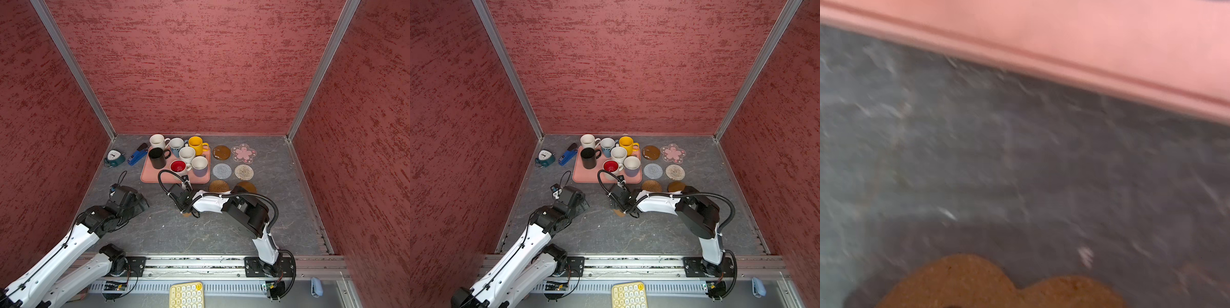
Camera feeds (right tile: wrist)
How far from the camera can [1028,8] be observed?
11.6 cm

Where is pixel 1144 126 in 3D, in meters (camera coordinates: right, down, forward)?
(0.041, -0.009, 0.118)

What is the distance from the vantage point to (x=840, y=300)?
0.09 m

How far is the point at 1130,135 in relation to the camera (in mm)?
117

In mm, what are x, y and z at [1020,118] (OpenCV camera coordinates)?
(-3, -12, 112)

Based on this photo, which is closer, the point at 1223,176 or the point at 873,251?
the point at 873,251

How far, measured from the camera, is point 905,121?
0.11m

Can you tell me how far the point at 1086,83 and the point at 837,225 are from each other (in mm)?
93

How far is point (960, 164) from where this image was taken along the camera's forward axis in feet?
0.35

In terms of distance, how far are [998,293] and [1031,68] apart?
6.9cm

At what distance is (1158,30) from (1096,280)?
0.280 ft

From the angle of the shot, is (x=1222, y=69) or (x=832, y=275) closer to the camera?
(x=832, y=275)

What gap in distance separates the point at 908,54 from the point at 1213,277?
12.7 cm

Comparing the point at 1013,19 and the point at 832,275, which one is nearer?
the point at 832,275

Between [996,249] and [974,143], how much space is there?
3.5 cm

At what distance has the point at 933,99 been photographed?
0.357 ft

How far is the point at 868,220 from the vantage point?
3.89 inches

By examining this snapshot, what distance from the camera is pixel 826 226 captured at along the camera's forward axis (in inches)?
3.80

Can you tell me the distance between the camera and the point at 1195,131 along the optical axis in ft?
0.40

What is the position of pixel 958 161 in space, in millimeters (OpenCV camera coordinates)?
(-24, 3, 107)

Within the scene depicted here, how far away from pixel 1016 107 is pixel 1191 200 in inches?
2.65
